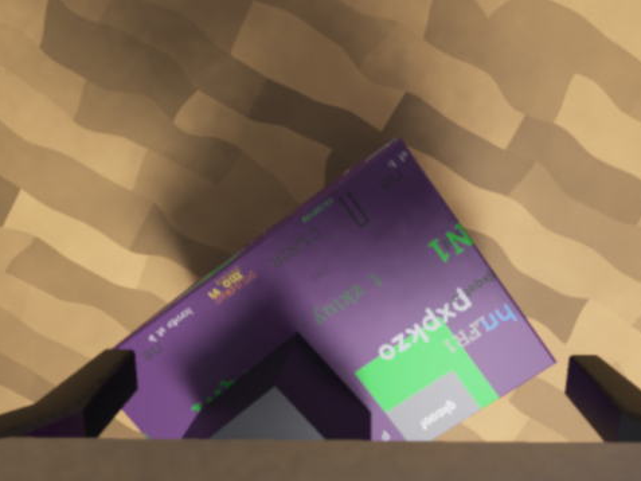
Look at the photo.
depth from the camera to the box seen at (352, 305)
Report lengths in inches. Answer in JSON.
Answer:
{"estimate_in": 5.4}
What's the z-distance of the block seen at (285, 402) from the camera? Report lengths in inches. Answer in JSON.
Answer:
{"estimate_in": 4.3}
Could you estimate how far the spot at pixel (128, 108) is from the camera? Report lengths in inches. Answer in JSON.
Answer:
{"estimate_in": 8.8}
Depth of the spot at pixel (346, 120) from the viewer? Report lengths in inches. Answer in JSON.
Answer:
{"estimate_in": 8.4}
